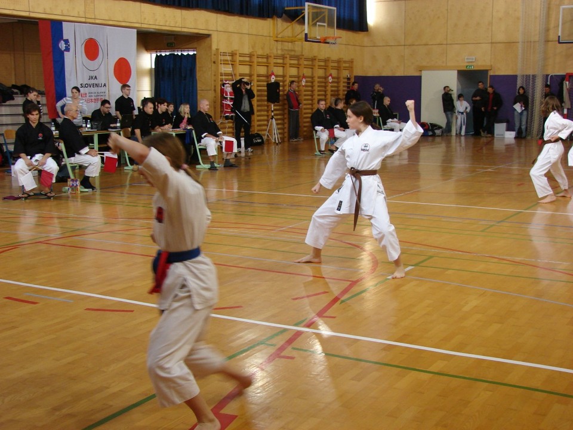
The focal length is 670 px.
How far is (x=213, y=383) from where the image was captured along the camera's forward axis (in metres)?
3.92

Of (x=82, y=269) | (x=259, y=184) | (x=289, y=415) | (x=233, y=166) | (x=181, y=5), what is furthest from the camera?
(x=181, y=5)

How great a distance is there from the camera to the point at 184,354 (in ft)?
10.2

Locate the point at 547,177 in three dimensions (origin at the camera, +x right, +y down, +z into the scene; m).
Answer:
(5.26, -0.76, 13.55)

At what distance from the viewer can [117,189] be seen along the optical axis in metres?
11.7

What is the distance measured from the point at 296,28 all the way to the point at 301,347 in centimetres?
1891

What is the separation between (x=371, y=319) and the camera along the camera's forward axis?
4996 millimetres

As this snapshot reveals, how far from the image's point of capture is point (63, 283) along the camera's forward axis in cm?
599

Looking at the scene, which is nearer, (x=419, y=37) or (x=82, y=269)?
(x=82, y=269)

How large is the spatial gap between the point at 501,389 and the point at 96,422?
219 centimetres

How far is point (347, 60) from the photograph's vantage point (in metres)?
24.8

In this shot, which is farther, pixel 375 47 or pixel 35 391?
pixel 375 47

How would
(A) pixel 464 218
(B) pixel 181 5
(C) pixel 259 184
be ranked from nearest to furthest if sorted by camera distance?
(A) pixel 464 218 < (C) pixel 259 184 < (B) pixel 181 5

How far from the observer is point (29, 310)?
5.25 metres

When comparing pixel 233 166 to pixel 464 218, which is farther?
pixel 233 166

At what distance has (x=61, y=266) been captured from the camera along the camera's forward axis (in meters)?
6.56

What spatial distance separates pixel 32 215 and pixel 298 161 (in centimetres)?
779

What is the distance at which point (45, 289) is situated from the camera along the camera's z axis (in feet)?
19.0

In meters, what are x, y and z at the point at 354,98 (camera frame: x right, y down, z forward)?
(2.36, -4.04, 23.25)

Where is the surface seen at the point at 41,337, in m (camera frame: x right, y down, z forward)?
(-1.70, 0.85, 4.67)

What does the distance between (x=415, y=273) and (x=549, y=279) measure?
1.18m

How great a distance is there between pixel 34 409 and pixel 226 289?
2.40 metres

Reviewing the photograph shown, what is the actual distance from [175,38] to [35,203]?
10.6 metres
